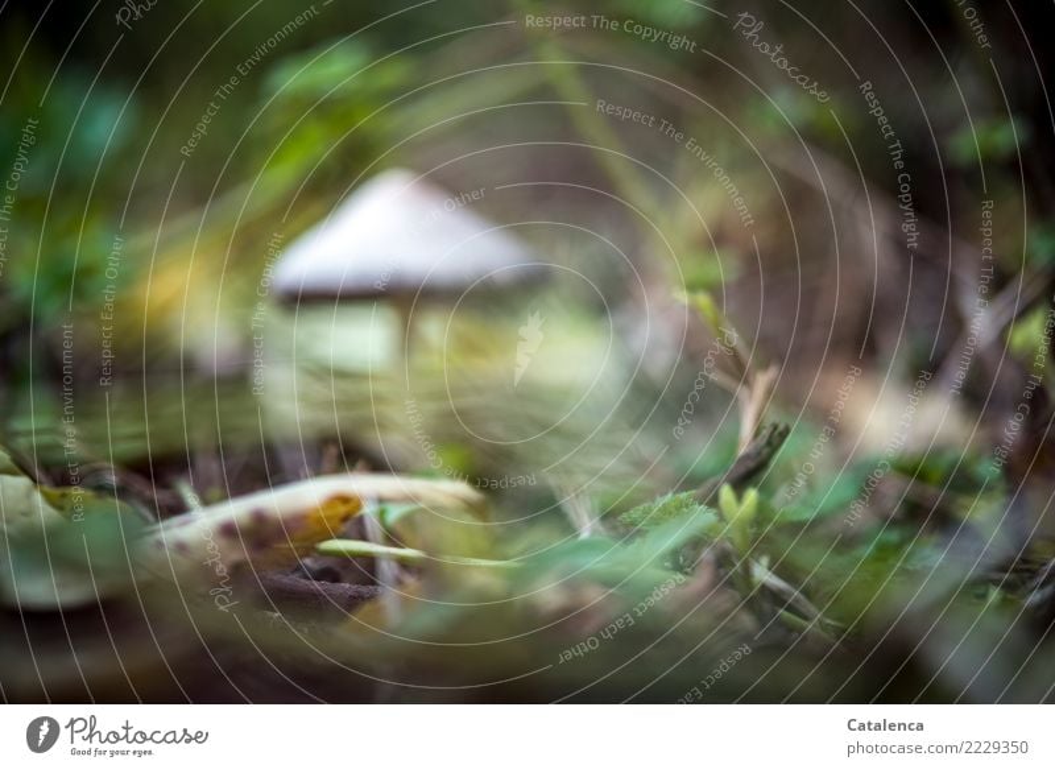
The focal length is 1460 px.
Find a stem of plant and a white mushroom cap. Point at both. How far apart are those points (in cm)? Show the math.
Stem of plant: at (402, 553), depth ≈ 23.7 cm
White mushroom cap: at (401, 246), depth ≈ 27.4 cm
Difference across the image ≈ 5.3 cm
Depth difference = 27.4 − 23.7 = 3.7 cm
Straight-line distance = √(difference across the image² + depth difference²) = √(5.3² + 3.7²) = 6.5 cm
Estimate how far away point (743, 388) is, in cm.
25.4
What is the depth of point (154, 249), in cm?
25.2
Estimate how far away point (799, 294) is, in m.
0.284
